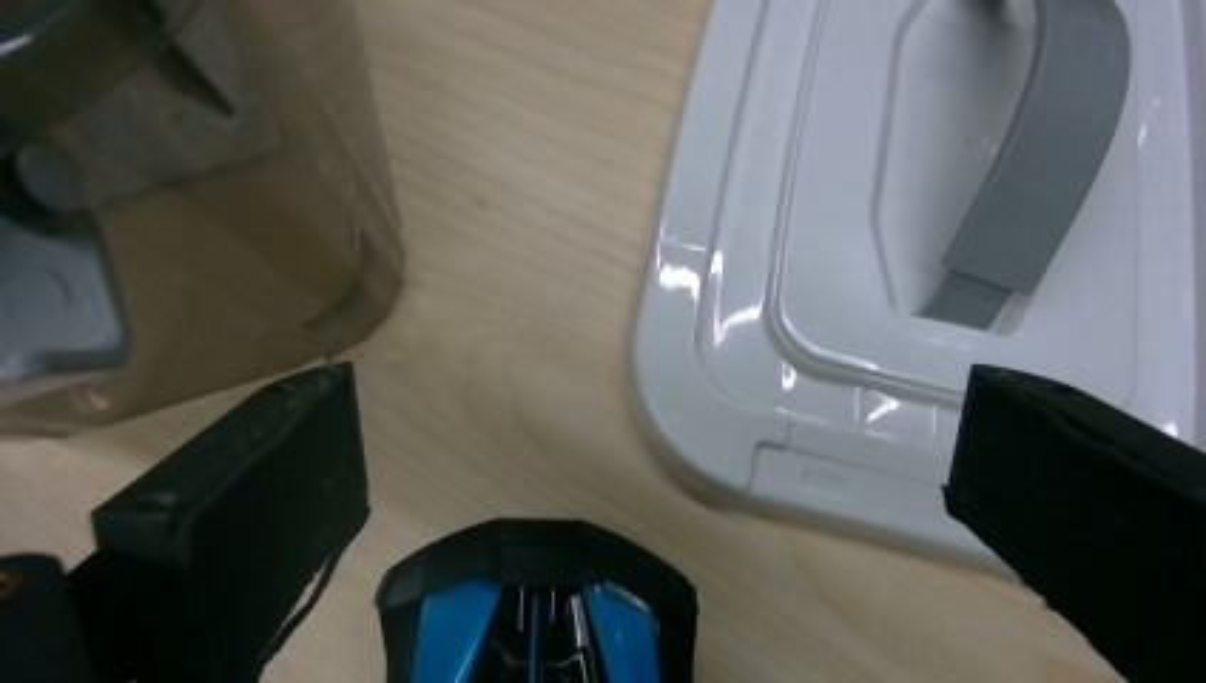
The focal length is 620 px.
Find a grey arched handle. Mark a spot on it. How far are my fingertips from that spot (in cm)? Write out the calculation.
Where the fingertips would meet: at (650, 377), depth ≈ 11.2 cm
Grey arched handle: at (1045, 169), depth ≈ 15.0 cm
Ahead = object depth - fingertip depth = 15.0 - 11.2 = 3.8 cm
Right of the fingertips ≈ 10.0 cm
Down from the fingertips ≈ -4.9 cm
Total distance = sqrt(ahead^2 + right^2 + down^2) = sqrt(3.8^2 + 10.0^2 + (-4.9)^2) = 11.8 cm
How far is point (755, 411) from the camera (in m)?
0.166
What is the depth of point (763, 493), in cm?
16.1
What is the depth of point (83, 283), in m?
0.080
